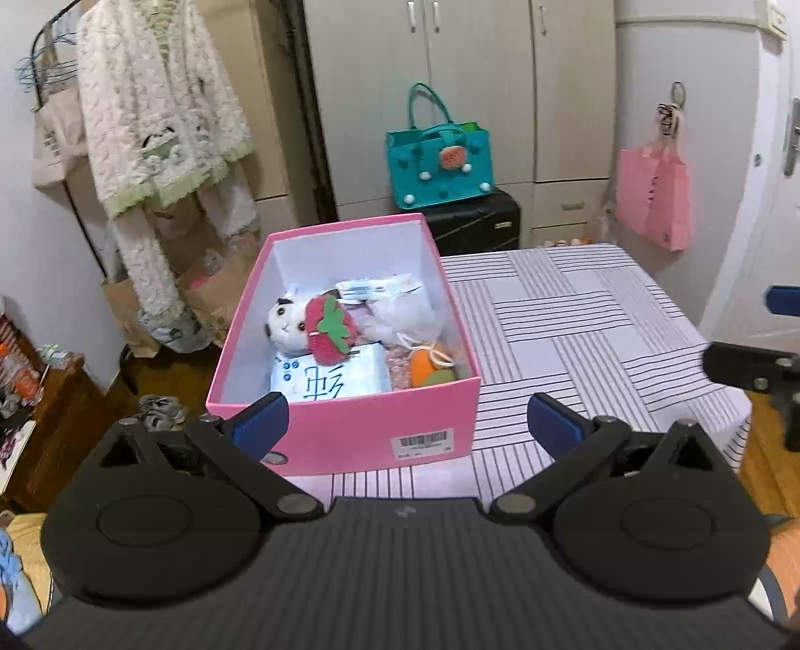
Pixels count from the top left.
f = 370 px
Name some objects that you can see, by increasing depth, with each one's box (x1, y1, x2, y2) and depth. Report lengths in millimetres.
pink box: [206, 214, 481, 476]; 269 mm
red strawberry plush toy: [305, 294, 358, 366]; 352 mm
orange plush toy: [410, 345, 456, 388]; 360 mm
white wipes package: [270, 344, 391, 402]; 364 mm
white panda plush toy: [264, 297, 310, 357]; 385 mm
white wipes package: [336, 274, 422, 304]; 428 mm
white knit cardigan: [78, 0, 252, 218]; 686 mm
beige wardrobe: [196, 0, 319, 236]; 876 mm
pink tote bag: [616, 142, 692, 252]; 914 mm
teal felt handbag: [386, 83, 494, 210]; 948 mm
beige wardrobe: [304, 0, 616, 246]; 987 mm
brown paper bag: [178, 234, 258, 348]; 1040 mm
black suitcase: [420, 188, 521, 256]; 1049 mm
brown paper bag: [103, 279, 160, 358]; 1064 mm

